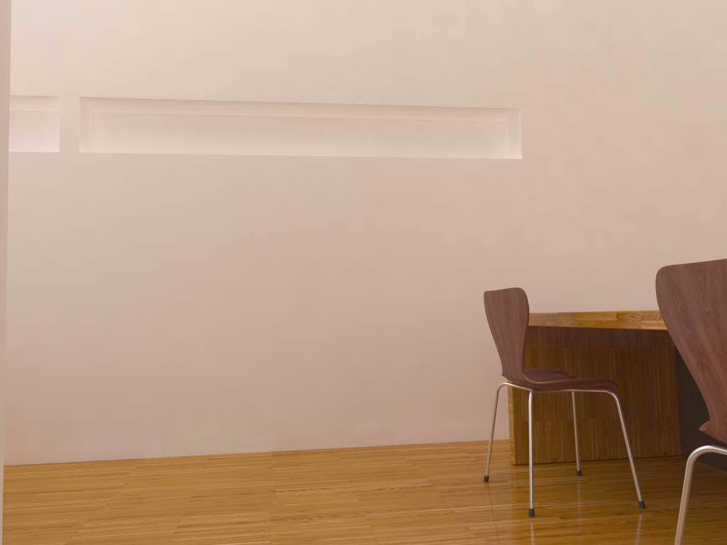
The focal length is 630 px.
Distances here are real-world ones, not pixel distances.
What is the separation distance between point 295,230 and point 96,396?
1.16 m

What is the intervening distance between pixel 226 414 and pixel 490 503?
1341 mm

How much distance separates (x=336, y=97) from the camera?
305cm

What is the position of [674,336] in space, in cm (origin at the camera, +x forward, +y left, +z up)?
(117, -58, -12)

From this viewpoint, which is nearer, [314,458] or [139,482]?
[139,482]

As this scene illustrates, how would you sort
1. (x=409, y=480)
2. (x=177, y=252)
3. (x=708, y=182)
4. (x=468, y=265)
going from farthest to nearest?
(x=708, y=182)
(x=468, y=265)
(x=177, y=252)
(x=409, y=480)

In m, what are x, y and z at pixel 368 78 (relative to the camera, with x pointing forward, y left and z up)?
(3.08, -0.02, 0.95)

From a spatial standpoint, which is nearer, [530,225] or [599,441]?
[599,441]

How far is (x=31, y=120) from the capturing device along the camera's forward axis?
305cm

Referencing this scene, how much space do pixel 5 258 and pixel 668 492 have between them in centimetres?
207

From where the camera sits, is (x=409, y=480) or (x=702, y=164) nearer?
(x=409, y=480)

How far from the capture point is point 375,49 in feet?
10.2

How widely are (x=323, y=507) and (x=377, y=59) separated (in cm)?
211

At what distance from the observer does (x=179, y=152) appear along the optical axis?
314cm

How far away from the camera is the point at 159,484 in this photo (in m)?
2.36

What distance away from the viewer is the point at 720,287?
3.34 feet

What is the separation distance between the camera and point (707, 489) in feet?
6.99

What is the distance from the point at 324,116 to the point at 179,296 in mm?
1170

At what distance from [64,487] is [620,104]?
310cm

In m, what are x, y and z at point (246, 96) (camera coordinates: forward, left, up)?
(2.99, 0.55, 0.84)

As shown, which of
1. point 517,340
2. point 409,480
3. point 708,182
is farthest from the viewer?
point 708,182

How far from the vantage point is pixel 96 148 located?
3087 mm

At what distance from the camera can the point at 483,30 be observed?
3185mm
